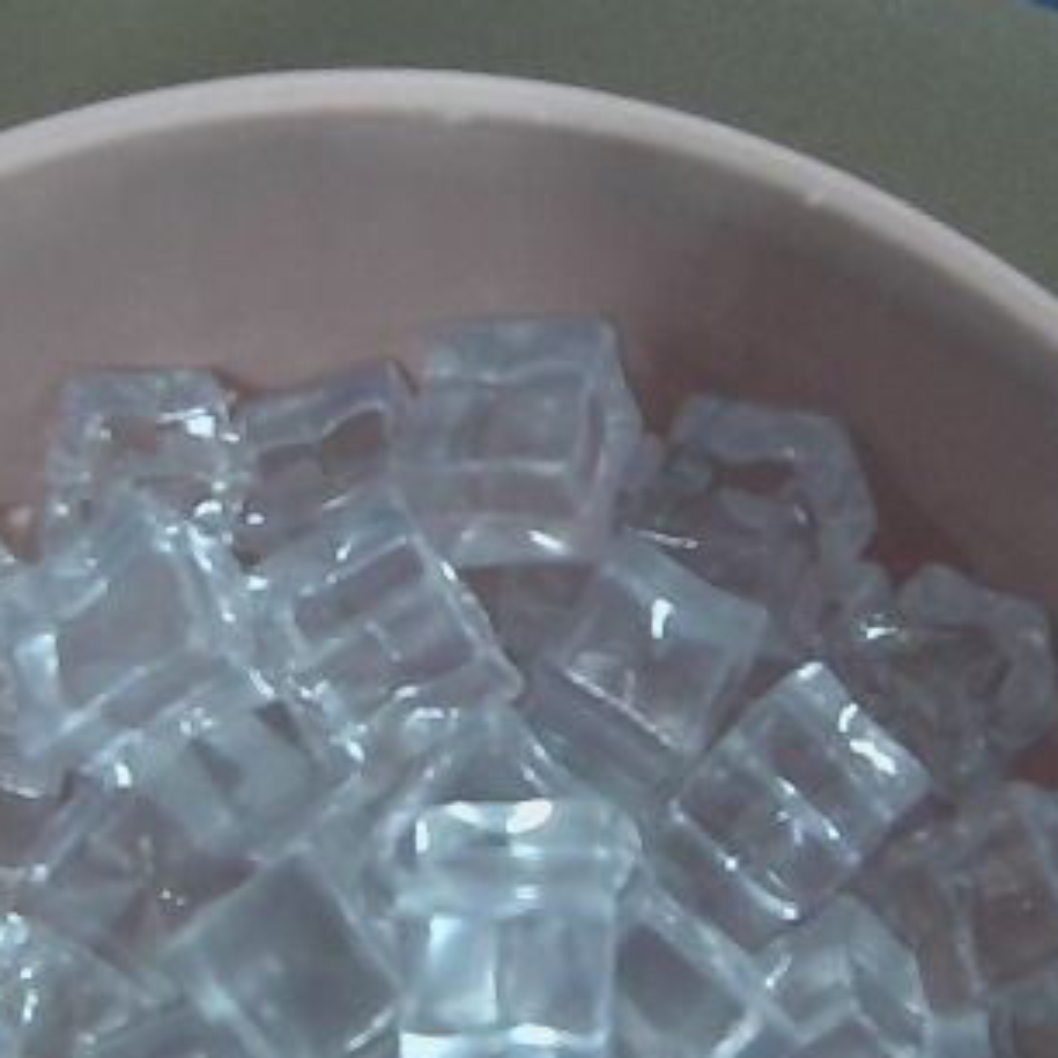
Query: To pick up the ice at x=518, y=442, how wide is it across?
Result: 1.1 inches, roughly.
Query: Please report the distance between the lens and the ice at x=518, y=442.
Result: Depth: 7.4 inches.
